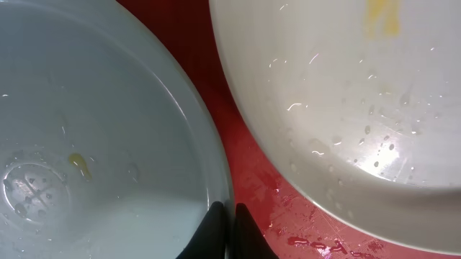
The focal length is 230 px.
The axial distance from the jaws to the white plate at pixel (341, 67) is 1.7 centimetres.
Relative to my fingers, the white plate at pixel (341, 67) is on my right.
On the wrist cam picture, the white plate at pixel (341, 67) is away from where the fingers aim, vertically, by 5.6 centimetres up.
